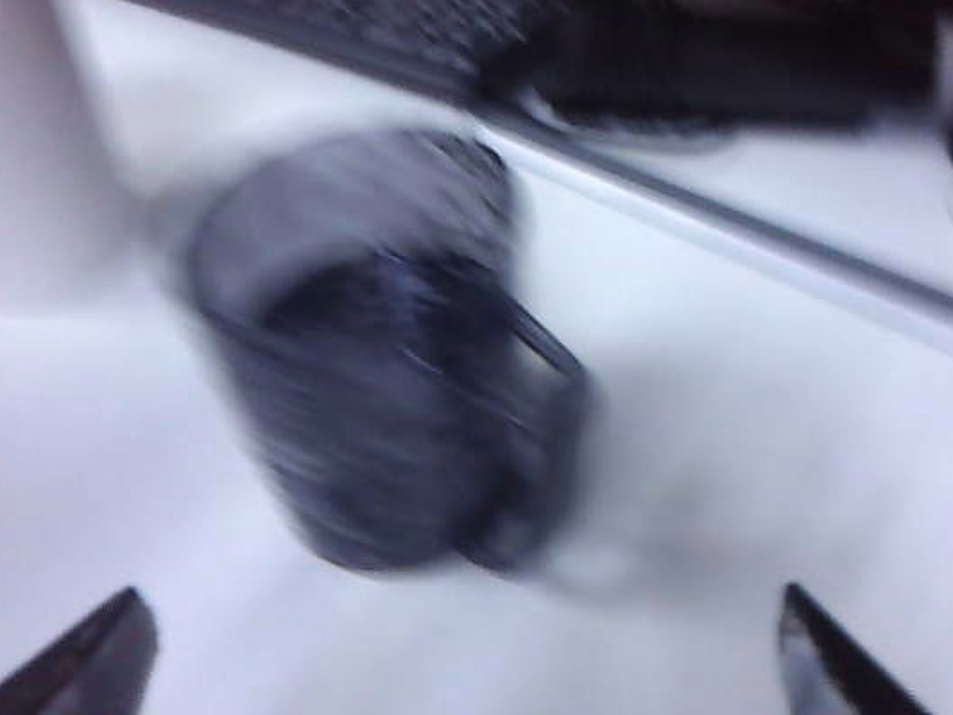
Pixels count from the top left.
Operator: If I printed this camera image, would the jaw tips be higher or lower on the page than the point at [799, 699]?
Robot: higher
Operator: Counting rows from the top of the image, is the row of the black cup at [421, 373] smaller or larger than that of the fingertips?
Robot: smaller
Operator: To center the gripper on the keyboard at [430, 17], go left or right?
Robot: left
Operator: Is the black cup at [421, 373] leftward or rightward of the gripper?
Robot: left
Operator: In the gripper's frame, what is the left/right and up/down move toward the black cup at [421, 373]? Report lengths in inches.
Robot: left by 0.7 in and down by 0.9 in
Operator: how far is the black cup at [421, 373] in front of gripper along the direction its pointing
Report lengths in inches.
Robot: 2.8 in
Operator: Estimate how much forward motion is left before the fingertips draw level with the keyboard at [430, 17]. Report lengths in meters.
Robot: 0.359 m
